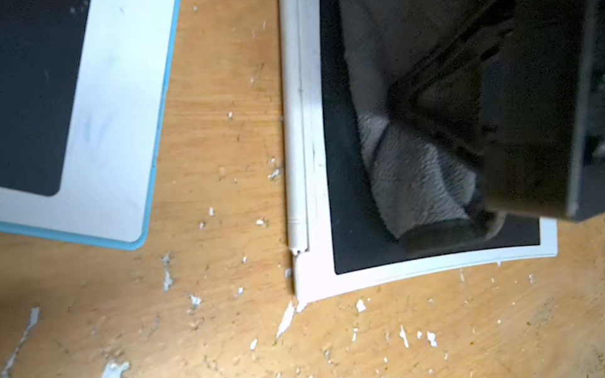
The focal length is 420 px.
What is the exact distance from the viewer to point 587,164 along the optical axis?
112 millimetres

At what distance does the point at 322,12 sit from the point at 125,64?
9.8 cm

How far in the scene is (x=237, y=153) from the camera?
171 mm

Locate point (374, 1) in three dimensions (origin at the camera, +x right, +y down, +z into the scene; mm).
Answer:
(30, -75, 196)

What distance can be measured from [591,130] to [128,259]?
0.448ft

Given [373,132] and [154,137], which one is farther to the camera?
[373,132]

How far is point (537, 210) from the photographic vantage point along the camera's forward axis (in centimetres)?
11.5

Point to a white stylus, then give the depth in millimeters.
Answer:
(293,110), 188 millimeters

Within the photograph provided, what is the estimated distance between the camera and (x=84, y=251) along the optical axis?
5.12 inches

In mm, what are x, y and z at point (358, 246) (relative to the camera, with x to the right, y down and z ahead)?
(26, 27, 208)

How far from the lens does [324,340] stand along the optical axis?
0.19 m

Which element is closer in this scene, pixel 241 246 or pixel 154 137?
pixel 154 137

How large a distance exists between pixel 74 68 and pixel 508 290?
0.961 ft

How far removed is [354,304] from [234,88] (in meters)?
0.11

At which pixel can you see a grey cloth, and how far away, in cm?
[416, 12], 18.8 cm

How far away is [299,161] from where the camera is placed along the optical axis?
18.8 cm

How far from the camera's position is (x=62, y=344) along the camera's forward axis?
123 mm

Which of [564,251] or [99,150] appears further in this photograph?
[564,251]

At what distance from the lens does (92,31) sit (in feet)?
0.45
